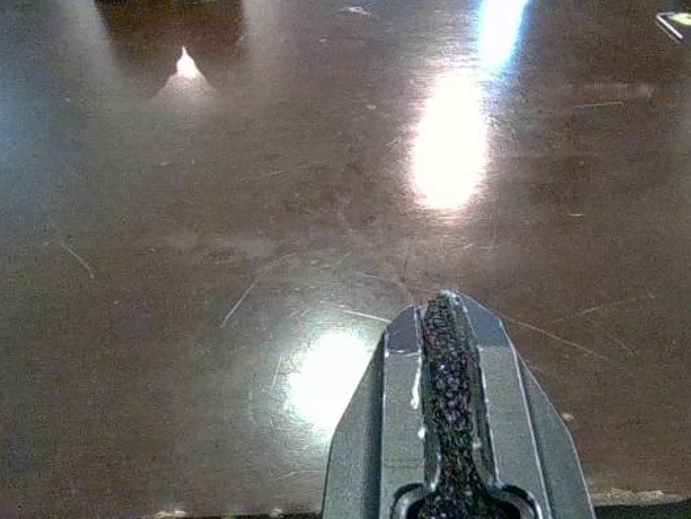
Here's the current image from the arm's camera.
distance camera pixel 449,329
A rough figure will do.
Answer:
The distance between the lens and pixel 449,329 is 4 in.
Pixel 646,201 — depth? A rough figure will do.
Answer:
From where the picture was taken, pixel 646,201 is about 10 in away.
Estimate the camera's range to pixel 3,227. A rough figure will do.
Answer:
The range from the camera to pixel 3,227 is 10 in.
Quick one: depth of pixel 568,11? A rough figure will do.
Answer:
In this image, the depth of pixel 568,11 is roughly 18 in.
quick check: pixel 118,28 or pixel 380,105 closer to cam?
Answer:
From the camera's viewpoint, the closer of pixel 118,28 and pixel 380,105 is pixel 380,105.
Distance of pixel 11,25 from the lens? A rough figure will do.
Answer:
The photo places pixel 11,25 at a depth of 18 in.
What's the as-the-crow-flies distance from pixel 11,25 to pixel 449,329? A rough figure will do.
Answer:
From pixel 11,25 to pixel 449,329 it is 20 in.
